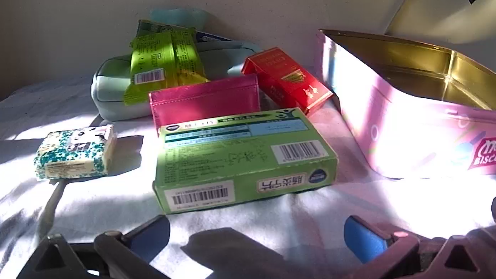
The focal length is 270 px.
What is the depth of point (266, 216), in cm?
16.9
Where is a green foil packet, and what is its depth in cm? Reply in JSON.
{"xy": [162, 65], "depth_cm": 25.6}
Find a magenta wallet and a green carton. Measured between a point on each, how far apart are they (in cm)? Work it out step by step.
Magenta wallet: at (205, 101), depth ≈ 22.7 cm
Green carton: at (241, 161), depth ≈ 17.3 cm
Gap in the image plane ≈ 6.2 cm
Depth gap = 22.7 - 17.3 = 5.4 cm
Total distance = √(gap in the image plane² + depth gap²) = √(6.2² + 5.4²) = 8.2 cm
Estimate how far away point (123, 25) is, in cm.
39.5
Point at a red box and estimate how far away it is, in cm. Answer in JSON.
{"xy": [287, 78], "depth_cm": 26.3}
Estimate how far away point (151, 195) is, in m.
0.184
